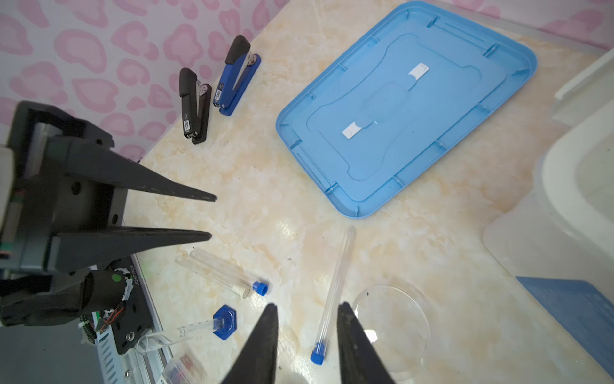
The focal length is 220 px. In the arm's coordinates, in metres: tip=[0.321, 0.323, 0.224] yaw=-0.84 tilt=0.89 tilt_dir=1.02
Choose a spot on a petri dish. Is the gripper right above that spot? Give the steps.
Petri dish: at (392, 325)
Where the gripper would land: (356, 293)
Gap right in the picture ≈ 0.039 m
Gap up in the picture ≈ -0.034 m
Picture right, in the arm's axes = (cos(yaw), sin(yaw)) = (cos(-0.84), sin(-0.84)) = (0.667, -0.745)
Picture up, in the arm's axes = (-sin(yaw), cos(yaw)) = (0.745, 0.667)
Move = gap right * picture right + gap up * picture up = 0.039 * (0.667, -0.745) + (-0.034) * (0.745, 0.667) = (0.001, -0.052) m
Target = tip + move = (0.321, 0.323) + (0.001, -0.052) = (0.322, 0.271) m
Length of the move = sqrt(0.001^2 + (-0.052)^2) = 0.052 m
Lined up (within 0.02 m)? 0.052 >= 0.02, so no
